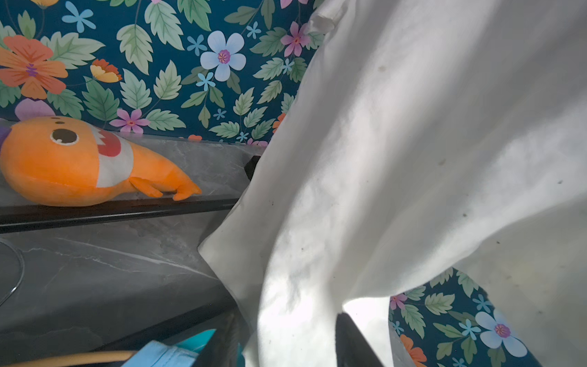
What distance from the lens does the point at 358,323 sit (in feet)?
0.596

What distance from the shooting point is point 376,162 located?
16.5 cm

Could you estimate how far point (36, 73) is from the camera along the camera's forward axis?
0.323 metres

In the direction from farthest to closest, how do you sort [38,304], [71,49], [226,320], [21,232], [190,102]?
[190,102] → [71,49] → [21,232] → [38,304] → [226,320]

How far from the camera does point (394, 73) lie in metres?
0.142

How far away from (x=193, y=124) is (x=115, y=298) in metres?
0.351

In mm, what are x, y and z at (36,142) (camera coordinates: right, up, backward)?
(-272, 41, -244)

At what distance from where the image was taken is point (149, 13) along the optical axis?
33.9 cm

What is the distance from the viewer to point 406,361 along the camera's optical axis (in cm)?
51.6

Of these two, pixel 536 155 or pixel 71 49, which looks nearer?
pixel 536 155

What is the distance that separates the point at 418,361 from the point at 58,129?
0.805 meters

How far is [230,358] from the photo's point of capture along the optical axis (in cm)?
7.8

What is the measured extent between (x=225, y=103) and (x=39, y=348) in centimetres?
44.8

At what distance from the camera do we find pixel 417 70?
143mm

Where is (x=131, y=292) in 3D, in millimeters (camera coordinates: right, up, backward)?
(-208, -131, -290)

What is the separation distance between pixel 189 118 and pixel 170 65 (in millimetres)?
116

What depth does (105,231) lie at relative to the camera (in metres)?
0.315

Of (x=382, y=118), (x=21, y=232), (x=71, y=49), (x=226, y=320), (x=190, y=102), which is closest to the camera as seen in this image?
(x=226, y=320)

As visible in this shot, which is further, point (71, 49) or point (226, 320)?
point (71, 49)

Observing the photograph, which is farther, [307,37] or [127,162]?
[307,37]

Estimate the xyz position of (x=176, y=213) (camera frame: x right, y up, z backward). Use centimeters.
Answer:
(-19.0, -4.6, -37.4)

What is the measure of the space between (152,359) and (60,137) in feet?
0.810

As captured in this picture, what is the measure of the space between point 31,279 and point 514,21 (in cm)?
45.1
